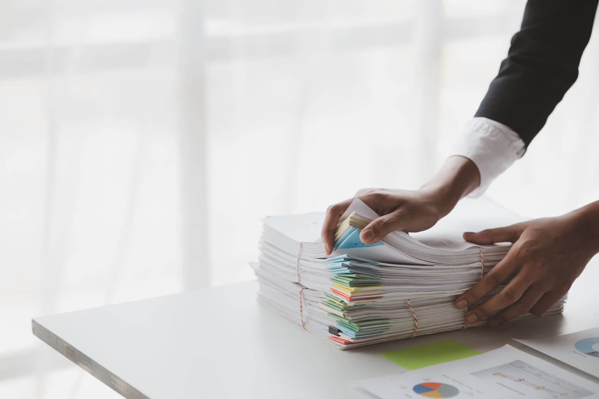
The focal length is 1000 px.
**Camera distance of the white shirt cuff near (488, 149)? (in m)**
1.209

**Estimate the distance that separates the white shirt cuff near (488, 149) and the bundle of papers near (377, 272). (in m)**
0.293

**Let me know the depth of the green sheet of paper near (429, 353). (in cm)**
99.8

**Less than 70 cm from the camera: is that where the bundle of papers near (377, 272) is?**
No.

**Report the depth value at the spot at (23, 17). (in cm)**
157.0

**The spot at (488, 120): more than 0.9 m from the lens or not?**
Yes.

